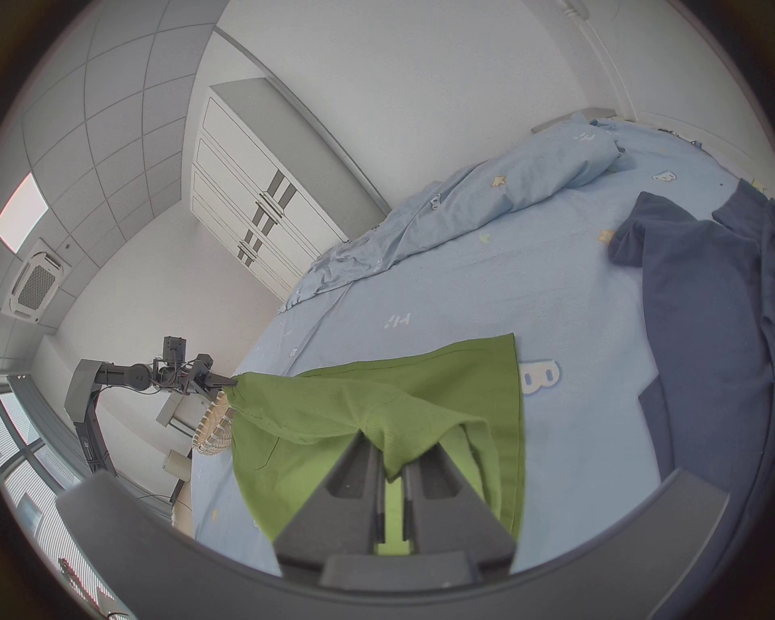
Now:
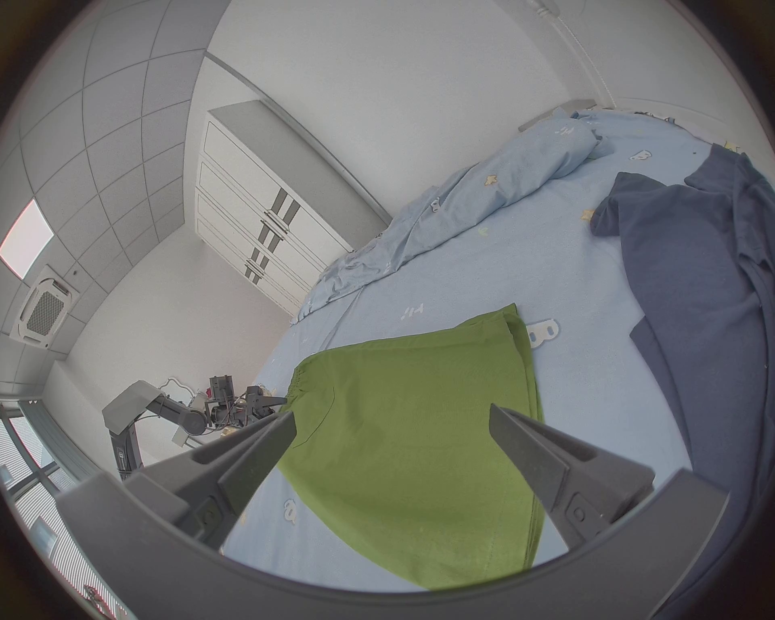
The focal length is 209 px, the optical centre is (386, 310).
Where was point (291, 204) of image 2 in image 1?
[287, 187]
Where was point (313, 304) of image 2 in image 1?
[301, 294]
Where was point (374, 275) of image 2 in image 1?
[364, 271]
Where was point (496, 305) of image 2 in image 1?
[491, 331]
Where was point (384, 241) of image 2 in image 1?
[379, 235]
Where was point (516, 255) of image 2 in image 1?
[519, 272]
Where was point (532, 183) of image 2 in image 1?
[543, 189]
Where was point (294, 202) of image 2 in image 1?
[291, 186]
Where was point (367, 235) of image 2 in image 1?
[363, 226]
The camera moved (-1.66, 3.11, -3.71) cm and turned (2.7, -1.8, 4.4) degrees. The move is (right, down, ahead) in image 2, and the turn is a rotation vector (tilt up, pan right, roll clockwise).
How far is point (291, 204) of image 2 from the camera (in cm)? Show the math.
Match in image 1: (287, 187)
Lens distortion: too large to triangulate
Estimated depth ≈ 124.9 cm
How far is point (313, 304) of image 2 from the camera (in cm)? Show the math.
Match in image 1: (301, 294)
Lens distortion: small
Without the rotation = (301, 294) rotated by (-2.7, 1.8, -4.4) degrees = (308, 310)
Parallax in y = 310 - 304 = 6 px, too small to triangulate
Estimated depth ≈ 106.0 cm
